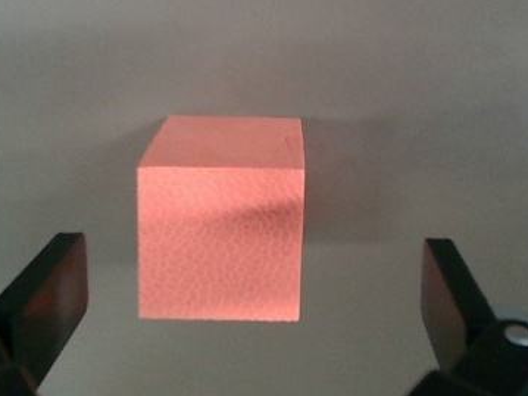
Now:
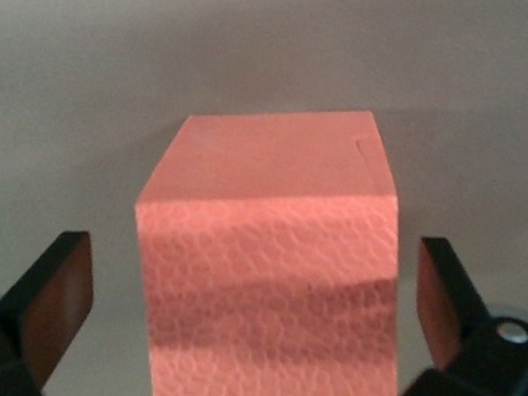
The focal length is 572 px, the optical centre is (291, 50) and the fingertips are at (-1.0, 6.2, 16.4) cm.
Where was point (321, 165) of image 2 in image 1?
[260, 150]
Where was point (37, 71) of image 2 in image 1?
[31, 77]
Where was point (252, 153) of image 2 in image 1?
[211, 142]
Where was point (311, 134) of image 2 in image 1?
[255, 132]
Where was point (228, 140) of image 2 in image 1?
[194, 134]
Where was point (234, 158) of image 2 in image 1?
[198, 145]
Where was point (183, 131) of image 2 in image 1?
[166, 125]
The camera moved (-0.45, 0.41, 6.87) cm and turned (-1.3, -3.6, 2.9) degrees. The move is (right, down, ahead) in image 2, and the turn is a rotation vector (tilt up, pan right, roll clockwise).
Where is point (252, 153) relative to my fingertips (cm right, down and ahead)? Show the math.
Same point in image 1: (211, 142)
Lens distortion: small
Without the rotation = (211, 142) rotated by (1.3, 3.6, -2.9) degrees = (252, 131)
Parallax in y = 131 - 153 = -22 px
Pixels from centre = 131 - 50 = 81 px
Depth = (focal length * move down - pixels from centre * move ahead) / parallax = (572 * 0.41 - 81 * 6.87) / (-22) = (234.52 - 556.47) / (-22) = -321.95 / (-22) = 14.6 cm
Right of the camera = (x - centre x) * depth / focal length = (252 - 291) * 14.6 / 572 = -1.0 cm
Down from the camera = (y - centre y) * depth / focal length = (153 - 50) * 14.6 / 572 = 2.6 cm
Offset = (right, down, depth) - fingertips = (-1.0, 2.6, 14.6) - (-1.0, 6.2, 16.4) = (0.0, -3.6, -1.8) cm
Between the fingers? no
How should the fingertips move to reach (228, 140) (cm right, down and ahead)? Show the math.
Same point in image 1: (194, 134)
Lens distortion: small
Without the rotation = (194, 134) rotated by (1.3, 3.6, -2.9) degrees = (235, 124)
Parallax in y = 124 - 140 = -16 px
Pixels from centre = 124 - 50 = 74 px
Depth = (focal length * move down - pixels from centre * move ahead) / parallax = (572 * 0.41 - 74 * 6.87) / (-16) = (234.52 - 508.38) / (-16) = -273.86 / (-16) = 17.1 cm
Right of the camera = (x - centre x) * depth / focal length = (228 - 291) * 17.1 / 572 = -1.9 cm
Down from the camera = (y - centre y) * depth / focal length = (140 - 50) * 17.1 / 572 = 2.7 cm
Offset = (right, down, depth) - fingertips = (-1.9, 2.7, 17.1) - (-1.0, 6.2, 16.4) = (-0.9, -3.5, 0.7) cm
Between the fingers? no
